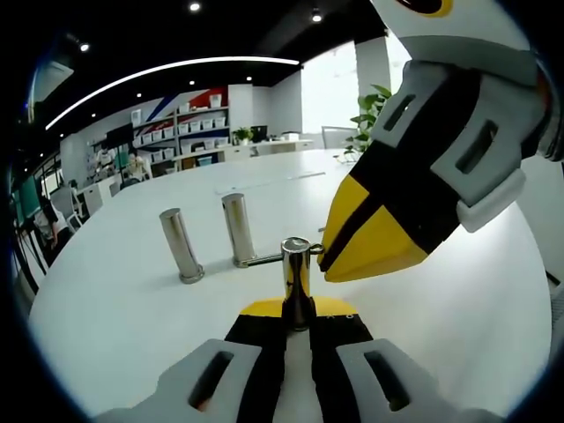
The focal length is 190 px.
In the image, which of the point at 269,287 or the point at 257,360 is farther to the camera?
the point at 269,287

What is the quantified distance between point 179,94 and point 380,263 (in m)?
6.08

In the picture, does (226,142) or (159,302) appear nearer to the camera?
(159,302)

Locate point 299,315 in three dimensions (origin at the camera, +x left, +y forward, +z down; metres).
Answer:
(-0.003, 0.101, 0.059)

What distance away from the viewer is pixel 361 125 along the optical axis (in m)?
0.67

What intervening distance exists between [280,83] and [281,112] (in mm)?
1006

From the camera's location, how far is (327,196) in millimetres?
332

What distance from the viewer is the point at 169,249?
19.0cm

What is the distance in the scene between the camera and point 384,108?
0.257 ft

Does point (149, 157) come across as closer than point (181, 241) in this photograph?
No

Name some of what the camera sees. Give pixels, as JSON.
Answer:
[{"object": "cotter pin", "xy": [263, 259]}]

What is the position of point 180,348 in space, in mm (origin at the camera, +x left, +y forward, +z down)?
(75, 83, 87)

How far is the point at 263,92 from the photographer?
16.618ft

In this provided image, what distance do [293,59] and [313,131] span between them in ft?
6.99

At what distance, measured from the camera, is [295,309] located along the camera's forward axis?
0.10 metres

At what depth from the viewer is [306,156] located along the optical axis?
2.991 feet

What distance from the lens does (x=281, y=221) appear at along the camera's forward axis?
0.25 m

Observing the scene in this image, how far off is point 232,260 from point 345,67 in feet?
12.88
